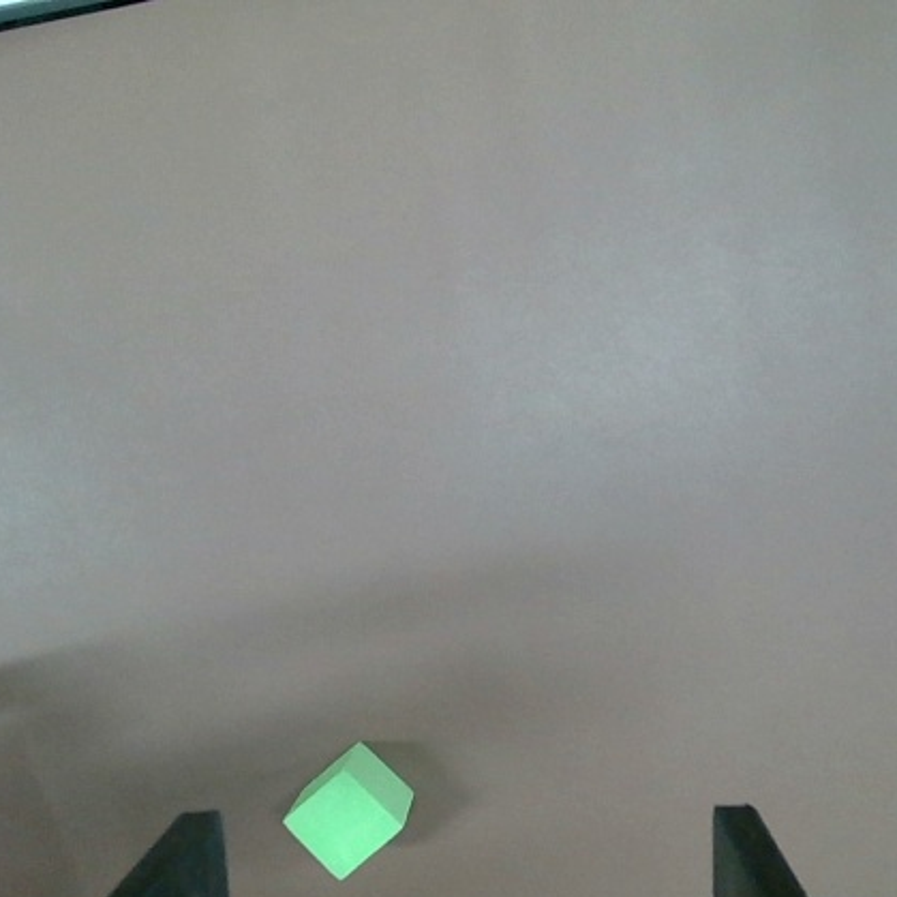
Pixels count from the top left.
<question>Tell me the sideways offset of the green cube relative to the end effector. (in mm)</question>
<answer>Laterally, the green cube lies away from the gripper tips by 110 mm left.</answer>
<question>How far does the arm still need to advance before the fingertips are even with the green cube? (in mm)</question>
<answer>Counting only the direction the gripper points, the green cube is ahead of the jaw tips by 389 mm.</answer>
